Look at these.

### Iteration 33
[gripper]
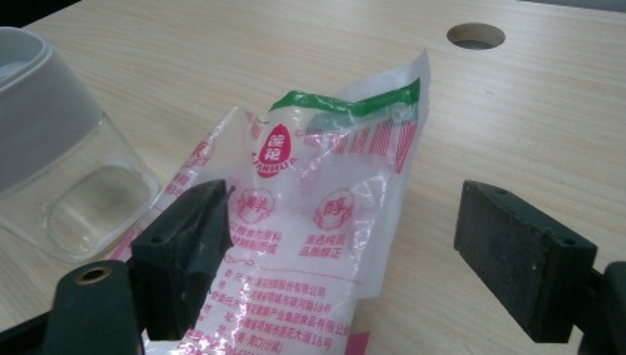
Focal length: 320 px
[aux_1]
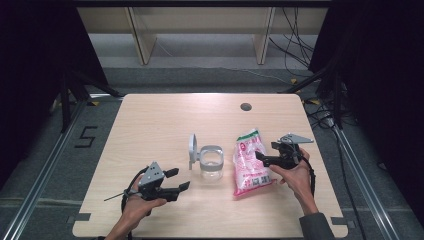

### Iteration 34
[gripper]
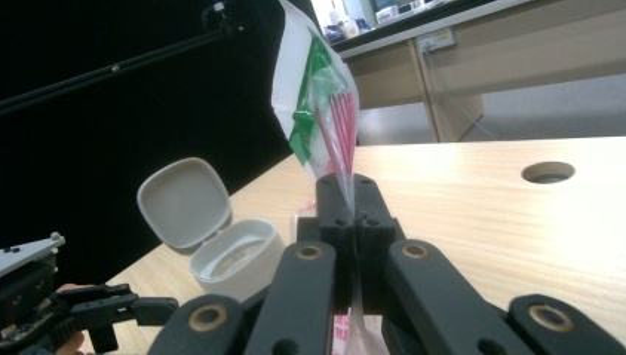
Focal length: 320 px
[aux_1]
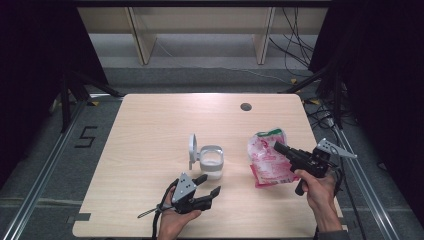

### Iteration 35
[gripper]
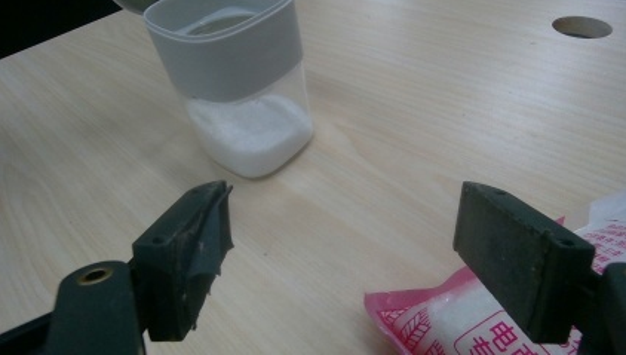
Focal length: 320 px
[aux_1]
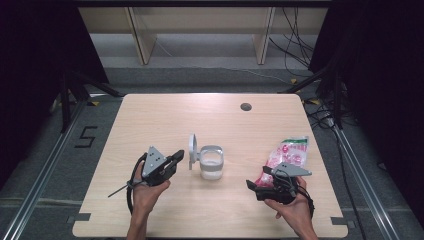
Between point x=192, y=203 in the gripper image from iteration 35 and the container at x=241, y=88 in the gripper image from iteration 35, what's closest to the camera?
Point x=192, y=203 in the gripper image from iteration 35

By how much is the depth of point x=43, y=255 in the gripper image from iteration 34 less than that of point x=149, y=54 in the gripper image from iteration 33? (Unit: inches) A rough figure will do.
4 inches

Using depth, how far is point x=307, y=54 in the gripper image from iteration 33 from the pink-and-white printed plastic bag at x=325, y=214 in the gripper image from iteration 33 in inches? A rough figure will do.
9 inches

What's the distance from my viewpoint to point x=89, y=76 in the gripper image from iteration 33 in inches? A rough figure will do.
13 inches

